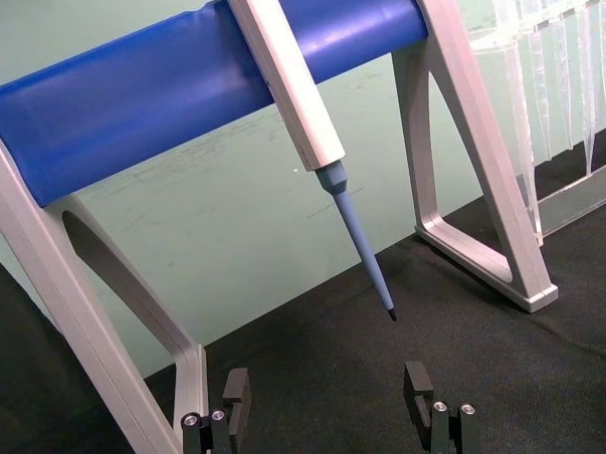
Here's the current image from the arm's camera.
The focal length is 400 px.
Along the optical axis, pixel <589, 420> is offset behind pixel <233, 422> by 0.066 m.
The range from the camera to pixel <573, 381> is 0.239 m.
Comparing pixel <120, 103> with pixel <507, 128>, the object at greater depth is pixel <507, 128>.
Seen from the camera, pixel <104, 286> lies at a depth of 0.656 m.
The 3D distance between pixel <573, 381> and pixel <233, 422> comes to 0.213 m.
The estimated depth of pixel <581, 245> from the camera is 0.327 m.
